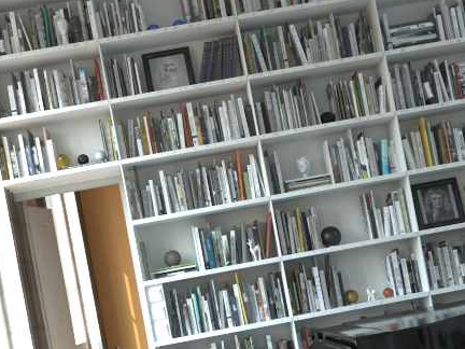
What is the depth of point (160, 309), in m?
5.774
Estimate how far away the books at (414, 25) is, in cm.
598.3
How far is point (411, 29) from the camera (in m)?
5.965
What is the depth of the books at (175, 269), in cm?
588.4
